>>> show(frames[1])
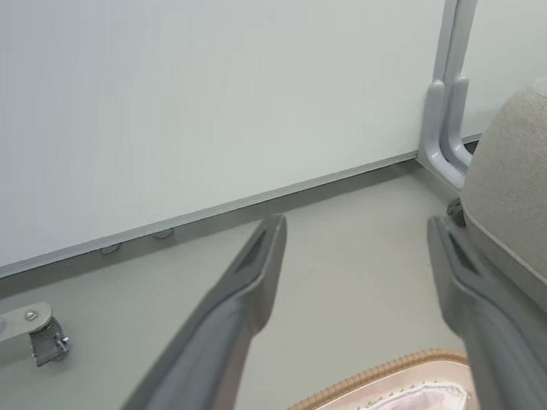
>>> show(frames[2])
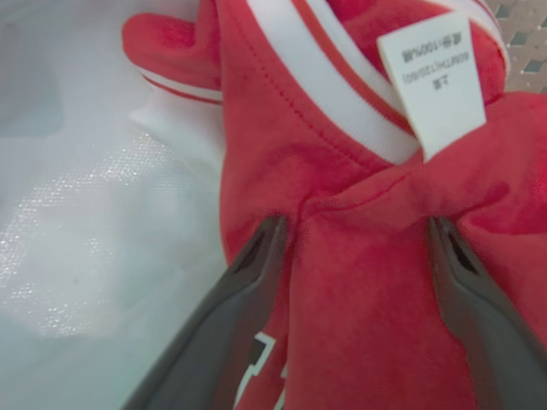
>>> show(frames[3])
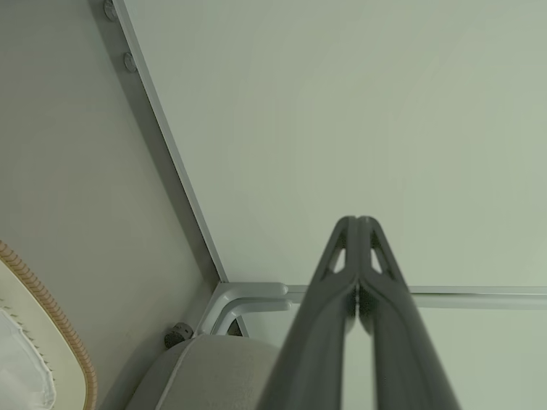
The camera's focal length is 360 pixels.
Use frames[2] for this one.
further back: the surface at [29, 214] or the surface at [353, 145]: the surface at [29, 214]
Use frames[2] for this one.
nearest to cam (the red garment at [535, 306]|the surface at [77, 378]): the red garment at [535, 306]
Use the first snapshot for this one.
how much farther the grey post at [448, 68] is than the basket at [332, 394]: 33.5cm
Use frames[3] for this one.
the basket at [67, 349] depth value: 45.2cm
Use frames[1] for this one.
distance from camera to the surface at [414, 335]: 50.2cm
